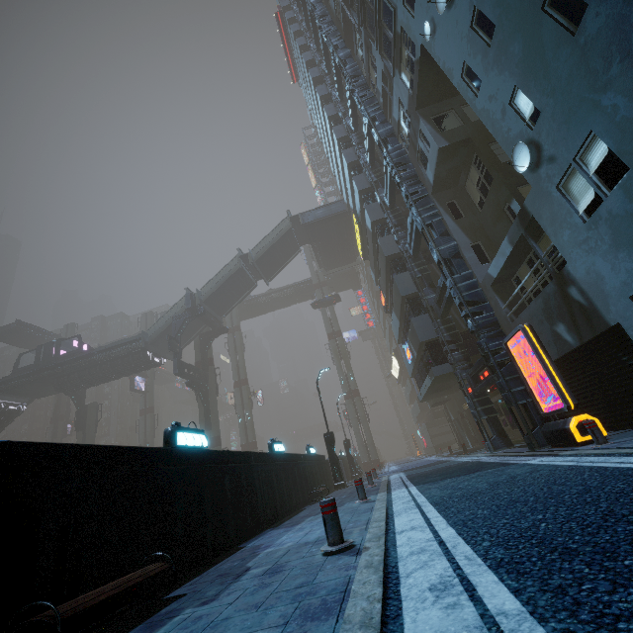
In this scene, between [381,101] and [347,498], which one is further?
[381,101]

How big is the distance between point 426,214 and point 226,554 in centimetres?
1386

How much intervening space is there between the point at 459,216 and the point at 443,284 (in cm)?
463

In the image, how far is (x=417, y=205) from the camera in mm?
14352

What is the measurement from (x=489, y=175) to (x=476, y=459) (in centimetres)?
1262

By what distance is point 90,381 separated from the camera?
35.2m

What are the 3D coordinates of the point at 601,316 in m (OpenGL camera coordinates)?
(7.66, 0.01, -8.50)

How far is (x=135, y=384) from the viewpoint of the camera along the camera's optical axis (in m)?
46.9

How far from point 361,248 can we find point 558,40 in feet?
71.1

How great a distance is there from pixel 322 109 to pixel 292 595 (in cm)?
3393

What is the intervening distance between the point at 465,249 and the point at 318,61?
2404cm

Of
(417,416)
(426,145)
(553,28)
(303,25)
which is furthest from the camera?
(417,416)

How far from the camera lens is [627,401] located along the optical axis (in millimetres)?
8648

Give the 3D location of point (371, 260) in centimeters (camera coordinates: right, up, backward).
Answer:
(469, 477, -2702)

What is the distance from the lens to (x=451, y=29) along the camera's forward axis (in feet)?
36.7

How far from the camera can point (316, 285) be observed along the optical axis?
168 ft

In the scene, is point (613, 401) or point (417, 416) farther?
point (417, 416)

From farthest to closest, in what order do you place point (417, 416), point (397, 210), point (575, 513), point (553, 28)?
point (417, 416), point (397, 210), point (553, 28), point (575, 513)

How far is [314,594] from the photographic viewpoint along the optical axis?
285 centimetres

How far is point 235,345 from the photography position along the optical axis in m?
49.8

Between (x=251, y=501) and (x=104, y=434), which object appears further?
(x=104, y=434)

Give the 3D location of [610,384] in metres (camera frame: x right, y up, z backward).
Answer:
(8.43, -1.94, -9.06)

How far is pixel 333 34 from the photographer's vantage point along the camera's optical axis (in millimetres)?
21312
